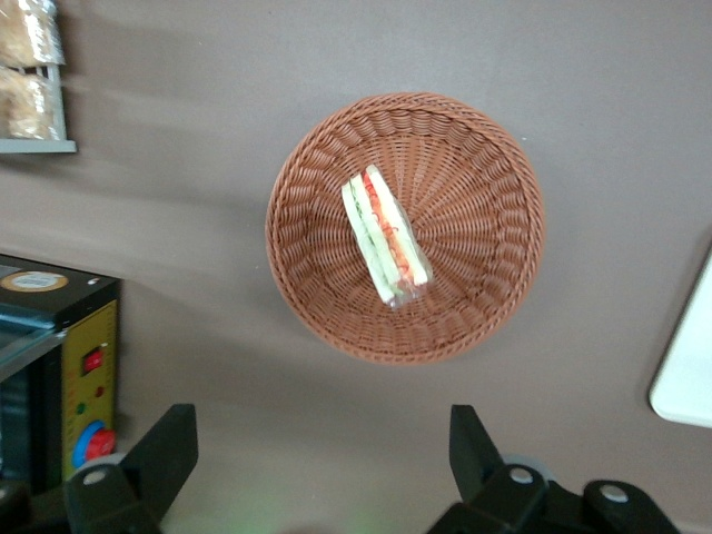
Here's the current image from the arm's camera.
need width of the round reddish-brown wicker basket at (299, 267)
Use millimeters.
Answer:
Approximately 295 mm
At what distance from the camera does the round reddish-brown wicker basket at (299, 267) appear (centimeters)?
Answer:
Approximately 50.6 cm
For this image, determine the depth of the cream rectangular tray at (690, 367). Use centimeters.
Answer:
Approximately 54.1 cm
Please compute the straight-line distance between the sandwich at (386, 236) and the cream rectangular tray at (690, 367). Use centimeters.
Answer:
Approximately 43.8 cm
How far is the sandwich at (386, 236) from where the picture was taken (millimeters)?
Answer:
Approximately 421 mm
